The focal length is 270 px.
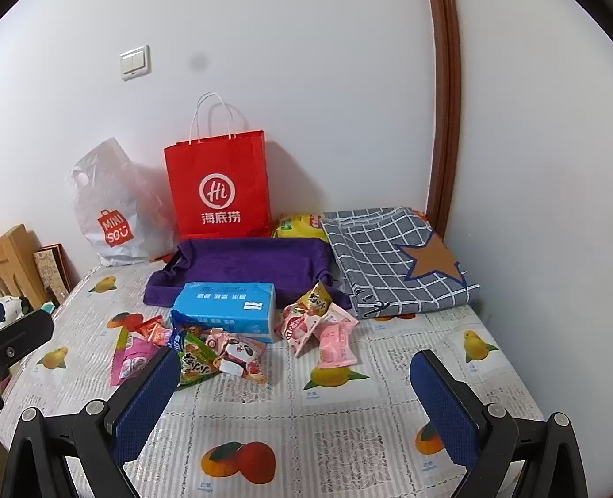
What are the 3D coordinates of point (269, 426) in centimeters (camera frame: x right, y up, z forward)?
(-4.2, -20.2, 26.3)

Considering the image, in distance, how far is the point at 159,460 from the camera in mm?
205

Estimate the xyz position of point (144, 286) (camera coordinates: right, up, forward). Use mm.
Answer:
(-352, -76, 517)

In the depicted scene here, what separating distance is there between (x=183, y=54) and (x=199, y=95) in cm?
13.0

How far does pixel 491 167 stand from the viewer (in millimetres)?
493

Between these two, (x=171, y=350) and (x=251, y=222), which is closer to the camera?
(x=171, y=350)

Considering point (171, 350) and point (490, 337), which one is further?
point (490, 337)

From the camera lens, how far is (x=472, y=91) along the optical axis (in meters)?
0.493

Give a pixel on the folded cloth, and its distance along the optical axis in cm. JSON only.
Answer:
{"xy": [396, 259], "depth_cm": 55.8}

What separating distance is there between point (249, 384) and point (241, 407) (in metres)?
0.038

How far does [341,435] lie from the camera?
255 mm

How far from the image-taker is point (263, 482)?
20.1 cm

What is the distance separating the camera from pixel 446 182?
668 millimetres

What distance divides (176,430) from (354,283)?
1.146 ft

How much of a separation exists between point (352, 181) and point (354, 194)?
1.54 inches

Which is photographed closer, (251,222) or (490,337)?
(490,337)

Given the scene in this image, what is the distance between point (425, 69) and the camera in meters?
0.558

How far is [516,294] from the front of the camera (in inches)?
17.10
